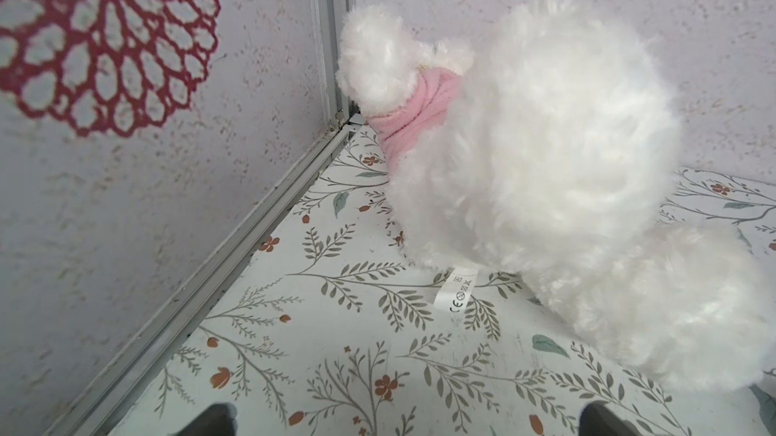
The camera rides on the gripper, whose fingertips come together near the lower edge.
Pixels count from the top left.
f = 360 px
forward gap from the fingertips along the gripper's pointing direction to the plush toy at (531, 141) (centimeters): 3.3
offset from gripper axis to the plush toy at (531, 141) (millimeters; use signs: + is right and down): 32, -61
